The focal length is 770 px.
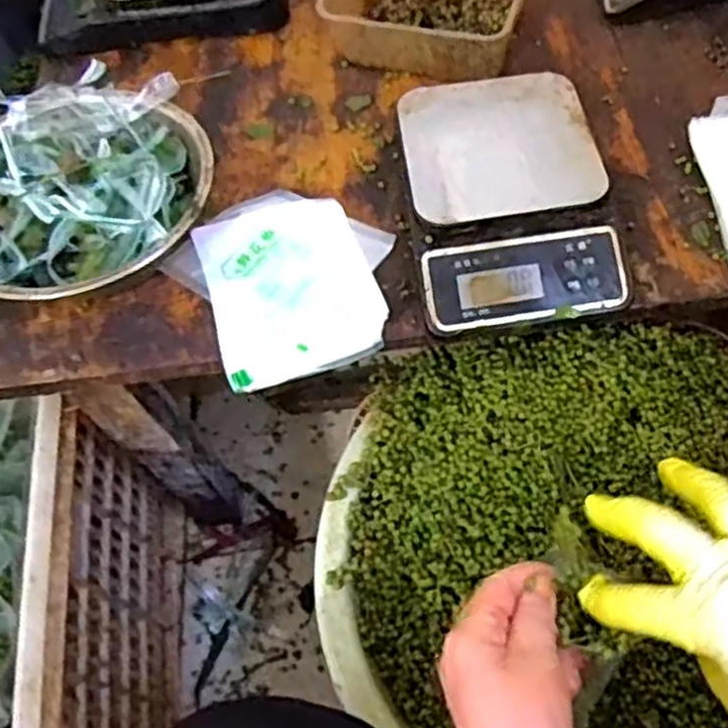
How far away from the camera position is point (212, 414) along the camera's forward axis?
1.009m

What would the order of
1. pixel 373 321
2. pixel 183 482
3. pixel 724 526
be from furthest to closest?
pixel 183 482 → pixel 373 321 → pixel 724 526

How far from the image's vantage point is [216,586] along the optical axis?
2.994 ft

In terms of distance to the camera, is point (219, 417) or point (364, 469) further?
point (219, 417)

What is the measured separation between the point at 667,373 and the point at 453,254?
192 mm

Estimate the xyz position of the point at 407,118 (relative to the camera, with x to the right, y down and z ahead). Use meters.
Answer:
(0.035, -0.194, 0.594)

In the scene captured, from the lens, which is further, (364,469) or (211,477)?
(211,477)

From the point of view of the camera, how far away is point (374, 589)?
0.580m

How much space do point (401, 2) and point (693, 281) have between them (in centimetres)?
38.6

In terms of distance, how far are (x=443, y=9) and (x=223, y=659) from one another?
70.3 centimetres

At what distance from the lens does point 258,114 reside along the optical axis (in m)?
0.678

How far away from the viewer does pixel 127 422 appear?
707 millimetres

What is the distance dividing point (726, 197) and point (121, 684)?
683mm

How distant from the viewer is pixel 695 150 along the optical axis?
22.75 inches

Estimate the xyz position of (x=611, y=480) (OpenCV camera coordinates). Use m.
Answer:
(0.180, 0.085, 0.542)

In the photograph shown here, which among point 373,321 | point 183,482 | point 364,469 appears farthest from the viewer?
point 183,482

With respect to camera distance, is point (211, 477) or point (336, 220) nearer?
point (336, 220)

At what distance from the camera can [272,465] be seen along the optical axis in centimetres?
98.2

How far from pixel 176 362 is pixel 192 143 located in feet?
0.553

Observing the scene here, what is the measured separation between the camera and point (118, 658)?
783 millimetres

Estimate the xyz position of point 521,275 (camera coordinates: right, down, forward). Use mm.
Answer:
(114, -64, 537)

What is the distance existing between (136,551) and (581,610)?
22.52 inches

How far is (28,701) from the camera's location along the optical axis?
60.6cm
